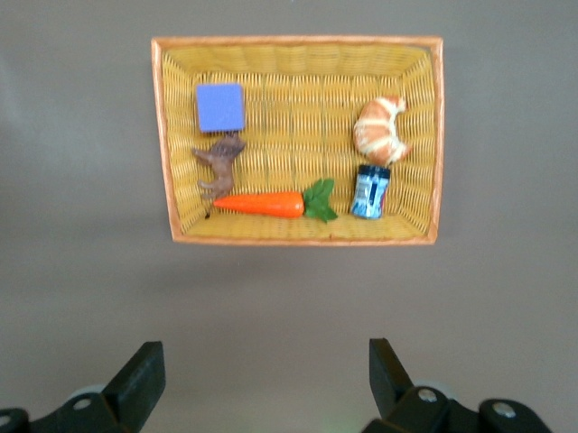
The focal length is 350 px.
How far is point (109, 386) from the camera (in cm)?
11.5
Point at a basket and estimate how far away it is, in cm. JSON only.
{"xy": [308, 85], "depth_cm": 53.0}
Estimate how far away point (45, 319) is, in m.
0.608
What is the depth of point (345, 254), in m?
0.579
